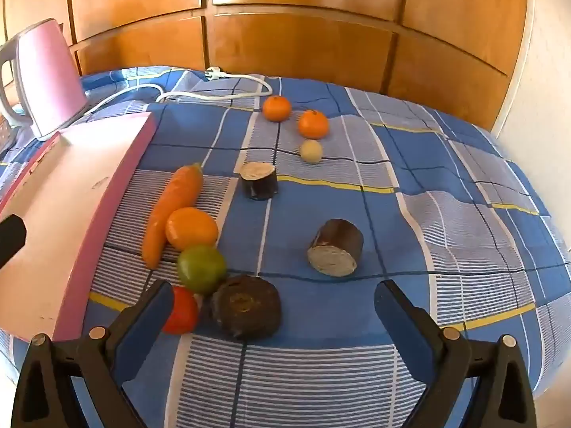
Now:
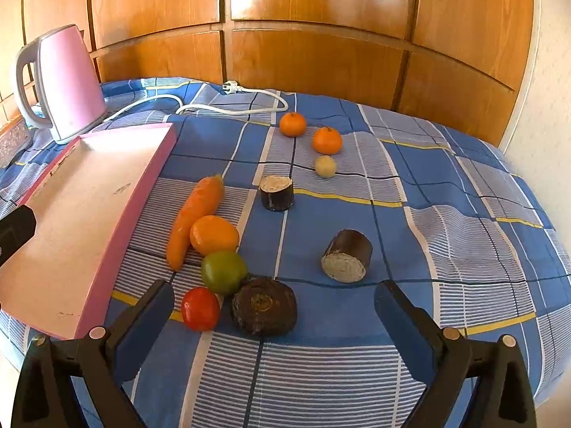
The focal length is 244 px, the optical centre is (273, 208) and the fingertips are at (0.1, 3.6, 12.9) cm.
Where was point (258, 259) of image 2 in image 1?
[240, 253]
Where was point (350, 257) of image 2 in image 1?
[338, 250]
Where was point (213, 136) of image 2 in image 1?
[193, 124]
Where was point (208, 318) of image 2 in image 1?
[185, 320]
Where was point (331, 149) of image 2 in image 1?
[317, 133]
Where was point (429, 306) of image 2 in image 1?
[426, 301]
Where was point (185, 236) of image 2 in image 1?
[161, 231]
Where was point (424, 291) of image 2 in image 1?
[420, 283]
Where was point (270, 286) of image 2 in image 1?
[251, 284]
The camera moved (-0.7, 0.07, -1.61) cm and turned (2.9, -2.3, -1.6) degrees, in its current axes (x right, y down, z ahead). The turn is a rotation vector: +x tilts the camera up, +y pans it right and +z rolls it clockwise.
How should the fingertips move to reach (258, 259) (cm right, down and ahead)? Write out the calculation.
In image 1: (240, 253)
Lens distortion: too large to triangulate
Depth by eye ~ 19.5 cm
Right of the camera = (x - centre x) * depth / focal length = (258 - 273) * 19.5 / 244 = -1.2 cm
Down from the camera = (y - centre y) * depth / focal length = (259 - 208) * 19.5 / 244 = 4.1 cm
From the fingertips = (right, down, depth) - fingertips = (-1.2, 4.1, 19.5) - (0.1, 3.6, 12.9) = (-1.3, 0.5, 6.6) cm
Between the fingers? no
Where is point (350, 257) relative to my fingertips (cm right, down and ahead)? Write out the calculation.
In image 1: (338, 250)
Lens distortion: small
Without the rotation = (338, 250) rotated by (-2.9, 2.3, 1.6) degrees = (348, 265)
Parallax in y = 265 - 257 = 8 px, too small to triangulate
Depth by eye ~ 16.2 cm
Right of the camera ~ 5.3 cm
Down from the camera ~ 3.4 cm
From the fingertips = (right, down, depth) - fingertips = (5.3, 3.4, 16.2) - (0.1, 3.6, 12.9) = (5.2, -0.2, 3.3) cm
Between the fingers? no
